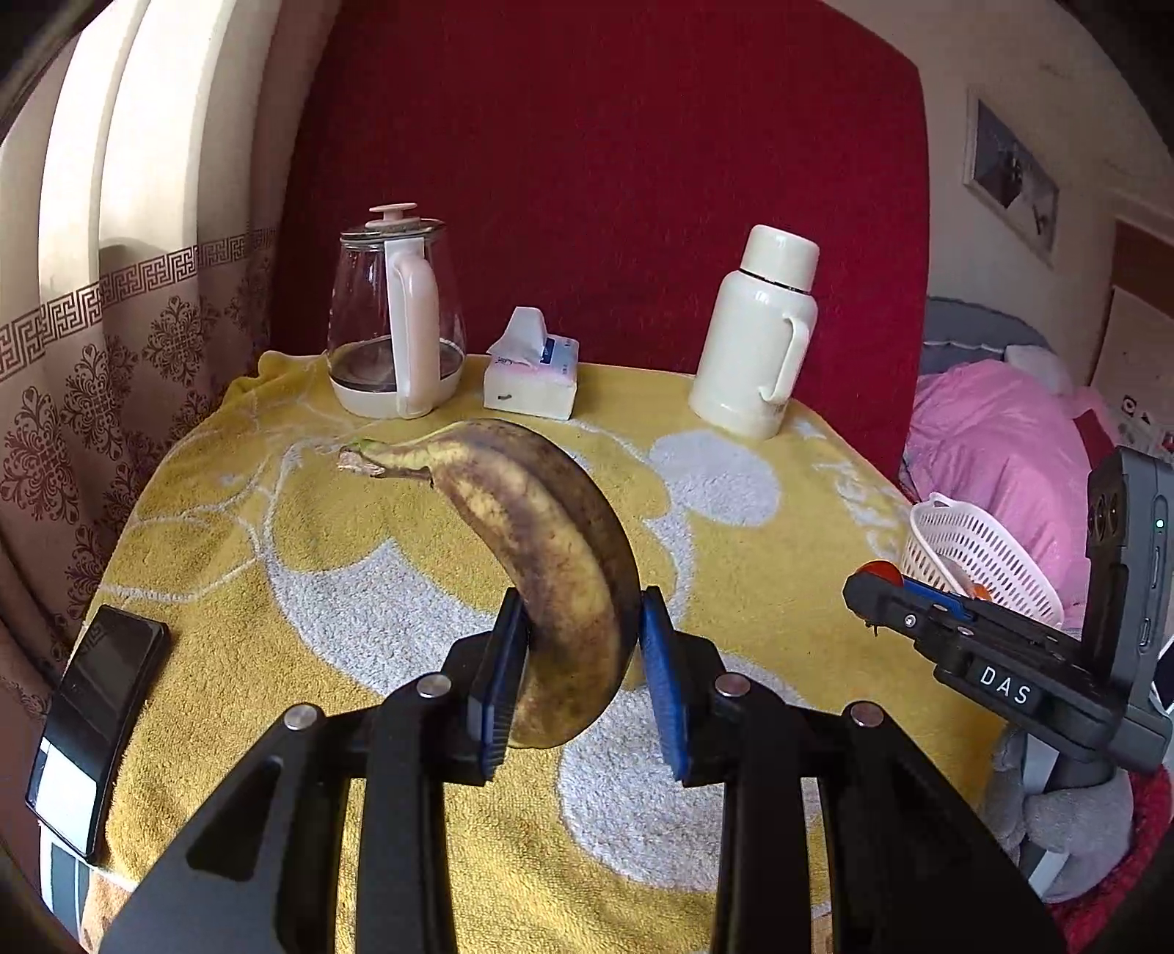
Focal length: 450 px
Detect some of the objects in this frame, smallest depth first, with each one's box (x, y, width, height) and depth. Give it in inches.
- glass electric kettle: [327, 203, 138, 215]; 14.0 in
- white tissue pack: [484, 307, 95, 113]; 17.2 in
- white thermos flask: [689, 225, 130, 214]; 17.2 in

